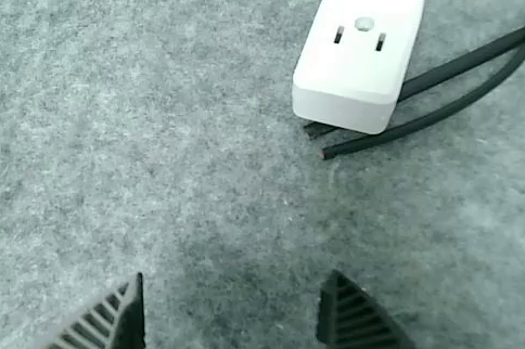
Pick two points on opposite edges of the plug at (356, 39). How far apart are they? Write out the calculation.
True size ≈ 2.9 cm
Opposite edges: (311, 26), (409, 56)
Size in the image = √((409 - 311)² + (56 - 26)²) = 102 px
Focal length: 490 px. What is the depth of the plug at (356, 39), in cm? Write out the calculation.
Depth = focal length × true size / size in the image = 490 × 2.9 / 102 = 13.9 cm
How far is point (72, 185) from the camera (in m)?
0.167
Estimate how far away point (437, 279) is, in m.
0.142
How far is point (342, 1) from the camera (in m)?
0.146
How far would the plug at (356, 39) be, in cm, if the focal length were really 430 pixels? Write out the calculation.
Depth = focal length × true size / size in the image = 430 × 2.9 / 102 = 12.2 cm
